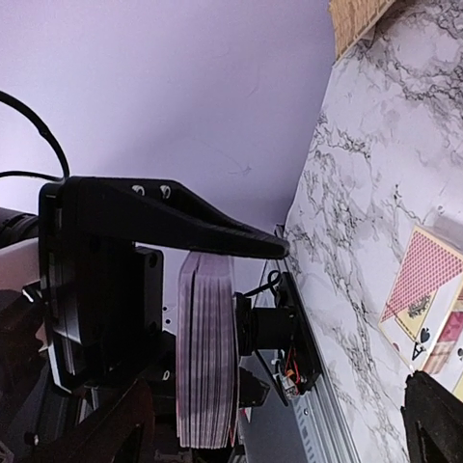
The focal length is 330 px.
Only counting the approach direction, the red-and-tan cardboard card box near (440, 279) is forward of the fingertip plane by 10.0 centimeters.
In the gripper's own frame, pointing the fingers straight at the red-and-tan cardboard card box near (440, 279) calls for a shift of 10.6 centimeters right and 2.8 centimeters down.
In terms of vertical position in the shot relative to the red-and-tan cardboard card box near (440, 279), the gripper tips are further down.
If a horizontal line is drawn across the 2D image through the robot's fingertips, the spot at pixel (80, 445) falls below it.
